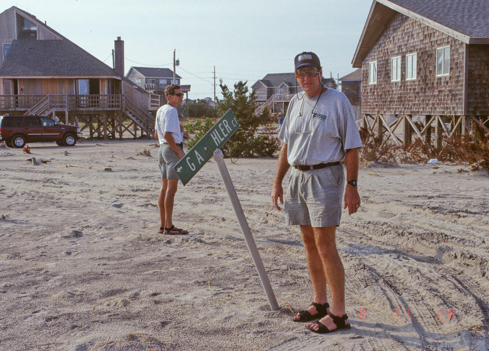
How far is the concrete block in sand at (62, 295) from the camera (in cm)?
446.9
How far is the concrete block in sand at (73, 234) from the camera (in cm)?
698.4
